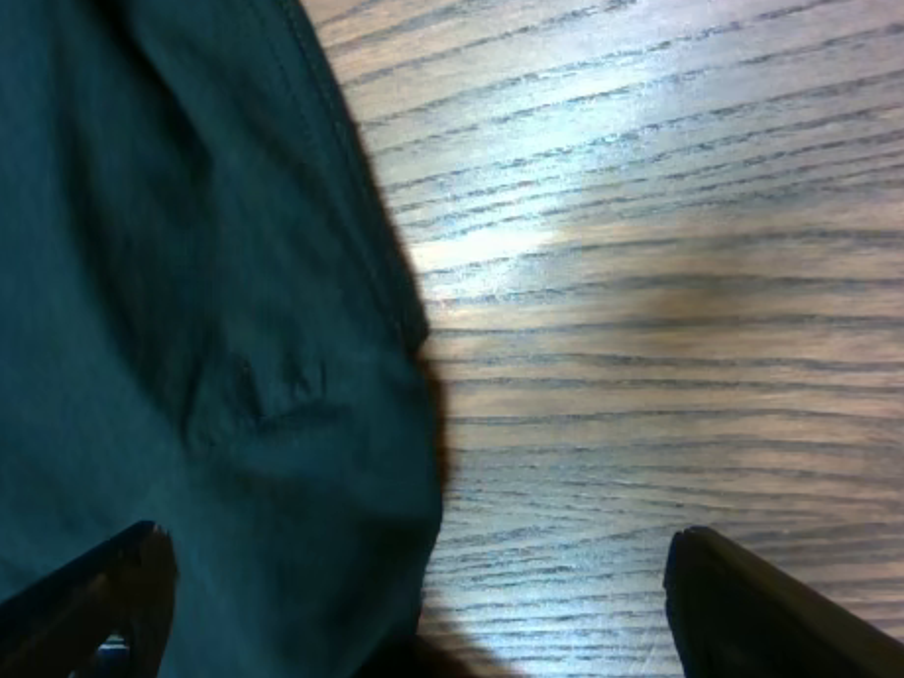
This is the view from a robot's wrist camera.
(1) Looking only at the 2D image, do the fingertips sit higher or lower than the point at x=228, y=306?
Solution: lower
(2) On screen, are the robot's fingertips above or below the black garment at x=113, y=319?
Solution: below
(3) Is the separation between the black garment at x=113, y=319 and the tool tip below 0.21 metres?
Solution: yes
